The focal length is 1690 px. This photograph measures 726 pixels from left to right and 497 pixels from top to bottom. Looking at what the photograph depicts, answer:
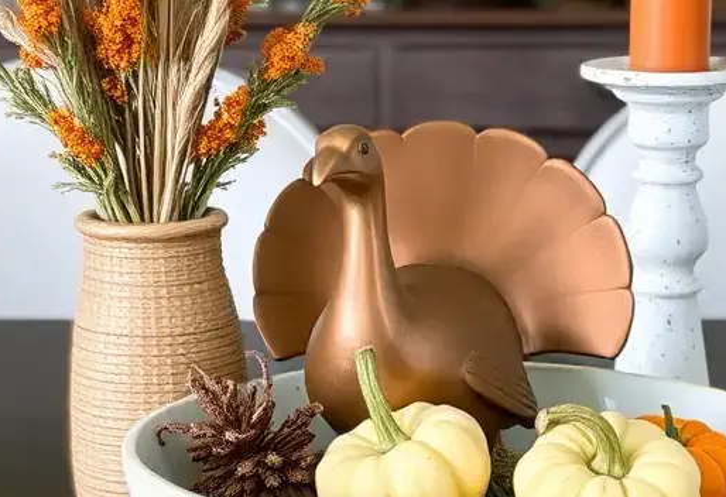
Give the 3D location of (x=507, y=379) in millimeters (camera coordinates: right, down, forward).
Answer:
(64, 58, 745)

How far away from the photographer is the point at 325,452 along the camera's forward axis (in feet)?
2.17

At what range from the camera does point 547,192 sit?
783mm

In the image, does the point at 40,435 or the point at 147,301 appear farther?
the point at 40,435

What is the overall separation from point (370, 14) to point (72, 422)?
5.05ft

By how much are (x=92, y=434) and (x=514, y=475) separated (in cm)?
23

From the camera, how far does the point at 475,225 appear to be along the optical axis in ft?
2.61

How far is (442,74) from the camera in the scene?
2.31m

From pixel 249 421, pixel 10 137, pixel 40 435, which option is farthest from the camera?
pixel 10 137

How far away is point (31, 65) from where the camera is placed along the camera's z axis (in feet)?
2.46

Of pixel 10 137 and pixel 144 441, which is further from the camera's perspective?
pixel 10 137

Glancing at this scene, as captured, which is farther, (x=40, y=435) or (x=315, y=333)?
(x=40, y=435)

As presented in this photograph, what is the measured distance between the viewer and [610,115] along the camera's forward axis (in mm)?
2283

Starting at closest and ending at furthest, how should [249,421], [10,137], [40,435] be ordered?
[249,421] < [40,435] < [10,137]

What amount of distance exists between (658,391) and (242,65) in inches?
57.1

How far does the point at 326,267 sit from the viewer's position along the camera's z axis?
0.80 m

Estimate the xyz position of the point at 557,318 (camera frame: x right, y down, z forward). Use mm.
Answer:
(91, 33, 789)

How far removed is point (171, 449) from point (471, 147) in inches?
7.9

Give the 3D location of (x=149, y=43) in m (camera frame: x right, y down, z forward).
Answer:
(-0.09, -0.09, 0.74)

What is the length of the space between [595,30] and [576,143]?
0.52 ft

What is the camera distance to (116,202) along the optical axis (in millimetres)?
773

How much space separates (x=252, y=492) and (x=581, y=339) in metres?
0.19

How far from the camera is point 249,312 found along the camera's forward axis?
1521 millimetres
